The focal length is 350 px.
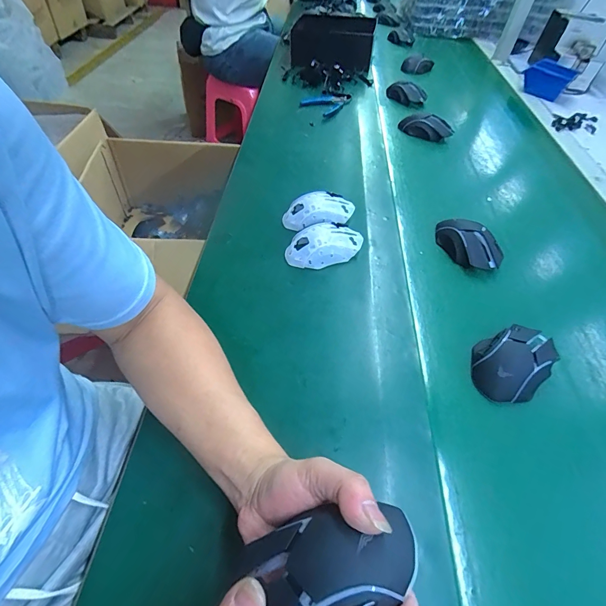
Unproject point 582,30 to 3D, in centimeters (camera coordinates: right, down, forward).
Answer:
(82.8, -80.8, 103.8)

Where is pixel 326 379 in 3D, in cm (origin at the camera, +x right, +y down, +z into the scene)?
(2.6, 8.7, 40.0)

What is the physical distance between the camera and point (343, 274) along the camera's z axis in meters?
0.51

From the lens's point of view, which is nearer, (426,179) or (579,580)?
(579,580)

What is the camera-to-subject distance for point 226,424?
304 millimetres

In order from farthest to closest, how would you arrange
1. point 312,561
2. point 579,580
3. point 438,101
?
1. point 438,101
2. point 579,580
3. point 312,561

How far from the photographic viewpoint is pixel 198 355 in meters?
0.34

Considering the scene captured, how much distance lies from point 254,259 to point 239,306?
0.09 metres

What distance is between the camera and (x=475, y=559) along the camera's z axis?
30.6cm

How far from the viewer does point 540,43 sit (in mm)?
1158

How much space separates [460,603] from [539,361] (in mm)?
252

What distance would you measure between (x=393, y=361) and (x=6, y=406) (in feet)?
1.20

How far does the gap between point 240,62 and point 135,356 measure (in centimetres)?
149.1

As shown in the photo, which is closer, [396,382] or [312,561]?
[312,561]

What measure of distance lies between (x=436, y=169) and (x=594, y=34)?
84.5 cm

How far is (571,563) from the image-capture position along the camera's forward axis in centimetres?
30.5

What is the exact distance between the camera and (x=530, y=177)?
72.8 centimetres

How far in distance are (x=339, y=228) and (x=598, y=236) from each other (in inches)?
18.43

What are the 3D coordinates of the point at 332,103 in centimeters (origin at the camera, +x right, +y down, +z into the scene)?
(7.1, -47.5, 83.5)

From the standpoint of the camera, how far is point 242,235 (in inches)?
21.64

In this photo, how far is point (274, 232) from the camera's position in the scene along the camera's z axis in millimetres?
555

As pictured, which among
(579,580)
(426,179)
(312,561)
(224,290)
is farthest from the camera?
(426,179)

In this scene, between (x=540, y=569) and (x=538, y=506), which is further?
(x=538, y=506)
